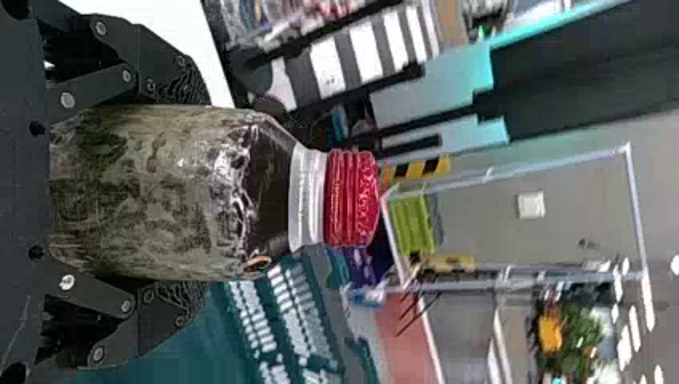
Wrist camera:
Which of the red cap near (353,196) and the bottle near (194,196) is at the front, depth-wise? the bottle
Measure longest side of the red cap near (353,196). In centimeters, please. 3.9 centimetres
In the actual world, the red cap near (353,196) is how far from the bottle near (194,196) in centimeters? 6.0 centimetres
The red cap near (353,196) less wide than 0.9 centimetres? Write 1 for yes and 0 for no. 0
